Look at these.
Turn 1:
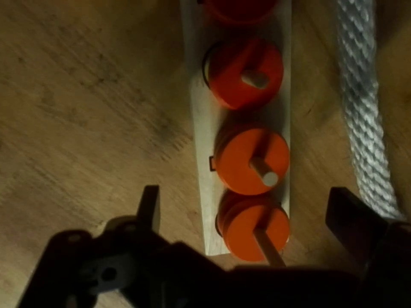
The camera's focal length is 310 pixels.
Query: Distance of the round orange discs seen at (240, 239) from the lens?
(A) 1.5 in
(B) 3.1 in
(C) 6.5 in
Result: C
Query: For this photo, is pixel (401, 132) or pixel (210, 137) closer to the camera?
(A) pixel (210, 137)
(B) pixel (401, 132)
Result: A
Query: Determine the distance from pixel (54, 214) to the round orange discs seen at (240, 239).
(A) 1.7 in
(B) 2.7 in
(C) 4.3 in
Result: C
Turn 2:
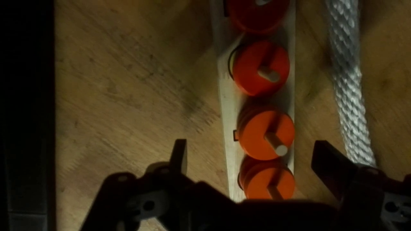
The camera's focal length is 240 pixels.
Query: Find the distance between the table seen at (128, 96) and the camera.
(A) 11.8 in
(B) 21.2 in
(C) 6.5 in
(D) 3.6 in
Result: C
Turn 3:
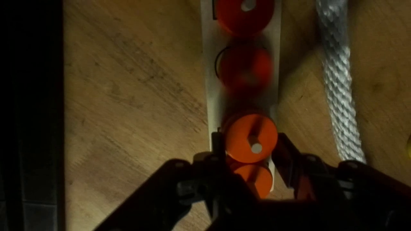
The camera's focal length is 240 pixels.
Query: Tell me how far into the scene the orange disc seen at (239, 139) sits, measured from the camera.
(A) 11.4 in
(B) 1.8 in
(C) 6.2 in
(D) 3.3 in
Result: C
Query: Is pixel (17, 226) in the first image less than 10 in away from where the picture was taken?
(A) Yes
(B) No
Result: A
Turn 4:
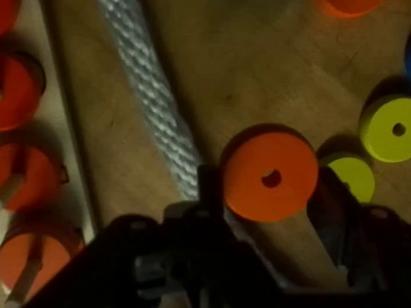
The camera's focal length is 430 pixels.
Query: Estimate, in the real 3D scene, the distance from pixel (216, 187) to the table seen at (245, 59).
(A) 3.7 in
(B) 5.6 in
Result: A
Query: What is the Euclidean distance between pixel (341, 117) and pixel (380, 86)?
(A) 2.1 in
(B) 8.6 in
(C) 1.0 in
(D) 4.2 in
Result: C
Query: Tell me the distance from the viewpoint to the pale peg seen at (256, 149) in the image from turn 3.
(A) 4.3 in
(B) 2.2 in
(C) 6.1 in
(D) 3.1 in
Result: C
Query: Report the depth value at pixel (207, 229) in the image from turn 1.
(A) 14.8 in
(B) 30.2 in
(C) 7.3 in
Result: C
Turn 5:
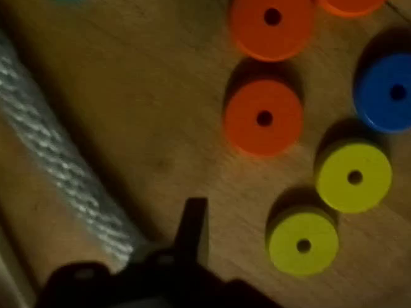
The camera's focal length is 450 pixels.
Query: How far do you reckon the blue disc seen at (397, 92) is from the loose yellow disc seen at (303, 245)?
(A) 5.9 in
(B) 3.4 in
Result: B
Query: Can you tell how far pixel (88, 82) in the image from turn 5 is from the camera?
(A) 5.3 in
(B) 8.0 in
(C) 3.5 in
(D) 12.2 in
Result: B
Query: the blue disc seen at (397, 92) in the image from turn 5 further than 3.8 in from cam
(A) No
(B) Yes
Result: B
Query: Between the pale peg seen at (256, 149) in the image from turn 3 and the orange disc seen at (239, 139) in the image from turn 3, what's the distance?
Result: 0.5 in
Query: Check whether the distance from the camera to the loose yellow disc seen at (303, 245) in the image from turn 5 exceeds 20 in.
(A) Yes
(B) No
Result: B
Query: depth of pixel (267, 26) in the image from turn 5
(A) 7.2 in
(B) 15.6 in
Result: A
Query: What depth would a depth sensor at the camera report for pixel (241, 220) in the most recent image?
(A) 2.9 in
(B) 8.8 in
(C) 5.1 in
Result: B
